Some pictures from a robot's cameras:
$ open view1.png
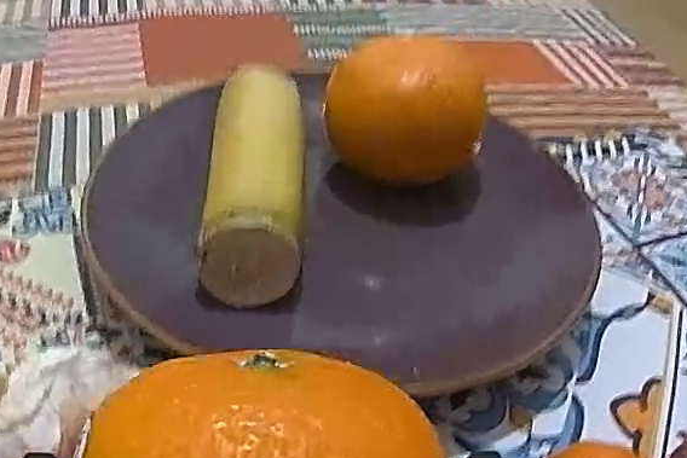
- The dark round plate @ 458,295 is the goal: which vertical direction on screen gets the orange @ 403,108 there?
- Down.
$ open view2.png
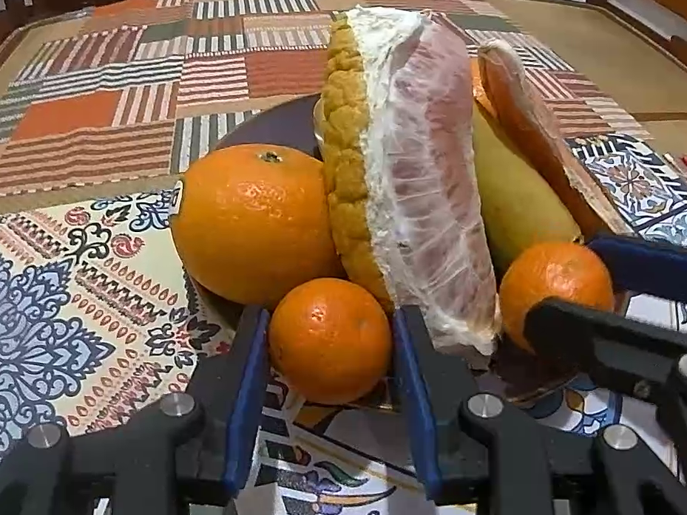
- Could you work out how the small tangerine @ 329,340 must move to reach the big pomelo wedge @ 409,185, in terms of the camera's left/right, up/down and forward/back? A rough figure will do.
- 0.02 m right, 0.04 m up, 0.02 m forward.
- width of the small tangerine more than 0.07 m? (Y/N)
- N.
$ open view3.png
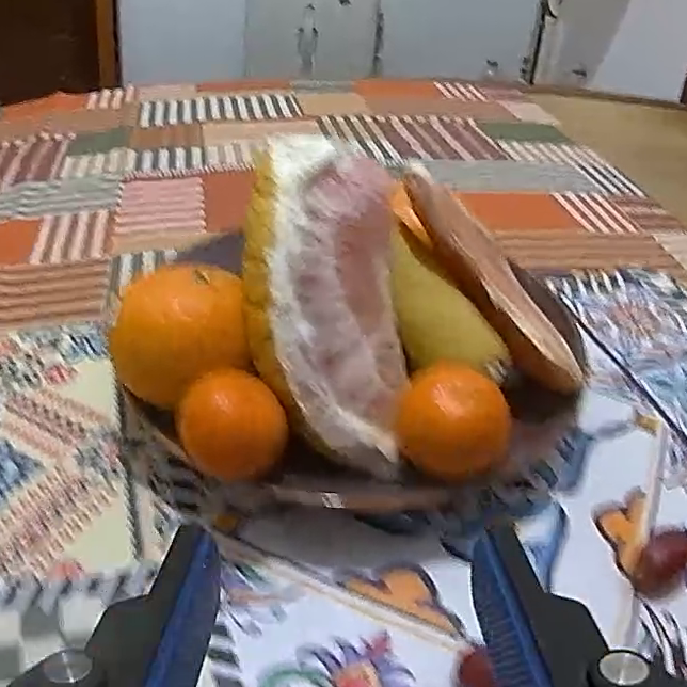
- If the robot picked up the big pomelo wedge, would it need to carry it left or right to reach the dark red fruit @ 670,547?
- Right.
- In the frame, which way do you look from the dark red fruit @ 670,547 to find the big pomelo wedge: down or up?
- Up.
